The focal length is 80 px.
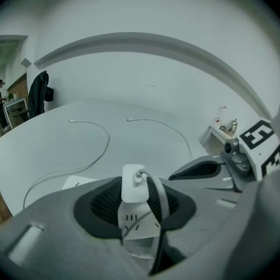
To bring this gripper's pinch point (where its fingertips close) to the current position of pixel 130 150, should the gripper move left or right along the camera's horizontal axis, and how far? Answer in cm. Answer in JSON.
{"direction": "left", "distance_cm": 2.8}

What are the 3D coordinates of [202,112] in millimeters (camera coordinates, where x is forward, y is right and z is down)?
(864, 777, -334)

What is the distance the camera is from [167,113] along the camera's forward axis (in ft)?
2.665

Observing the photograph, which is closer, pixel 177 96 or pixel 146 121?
pixel 146 121

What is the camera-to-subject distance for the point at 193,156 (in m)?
0.294

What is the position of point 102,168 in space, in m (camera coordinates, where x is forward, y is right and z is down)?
(0.181, -0.090, 0.070)

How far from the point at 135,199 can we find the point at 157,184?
42mm

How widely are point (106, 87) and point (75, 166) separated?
3.471ft

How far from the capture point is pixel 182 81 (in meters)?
0.739

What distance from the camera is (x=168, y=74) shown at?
727 mm

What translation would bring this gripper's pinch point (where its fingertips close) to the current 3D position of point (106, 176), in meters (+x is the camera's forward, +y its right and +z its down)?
(0.056, -0.073, 0.033)

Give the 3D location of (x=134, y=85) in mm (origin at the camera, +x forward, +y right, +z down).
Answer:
(840, -52, -626)

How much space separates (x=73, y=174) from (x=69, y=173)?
1.2 cm

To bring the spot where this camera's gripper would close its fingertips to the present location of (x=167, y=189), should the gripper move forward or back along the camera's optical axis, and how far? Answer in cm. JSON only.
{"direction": "back", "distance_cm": 3.8}

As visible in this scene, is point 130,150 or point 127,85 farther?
point 127,85

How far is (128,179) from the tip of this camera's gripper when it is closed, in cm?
1.8

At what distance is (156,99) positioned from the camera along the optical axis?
2.920 feet

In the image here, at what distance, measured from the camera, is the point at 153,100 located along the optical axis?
904 mm

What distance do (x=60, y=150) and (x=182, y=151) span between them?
1.385ft

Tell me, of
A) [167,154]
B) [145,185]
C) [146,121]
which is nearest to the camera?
[145,185]

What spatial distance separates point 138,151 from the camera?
0.261m

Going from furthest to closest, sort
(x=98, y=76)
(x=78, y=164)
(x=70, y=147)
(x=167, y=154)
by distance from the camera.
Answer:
(x=98, y=76) → (x=167, y=154) → (x=70, y=147) → (x=78, y=164)

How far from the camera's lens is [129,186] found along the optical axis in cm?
9.6

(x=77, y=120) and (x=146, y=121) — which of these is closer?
(x=77, y=120)

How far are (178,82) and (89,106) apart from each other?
3.066 feet

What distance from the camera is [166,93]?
2.760 ft

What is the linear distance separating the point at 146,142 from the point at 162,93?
0.786 metres
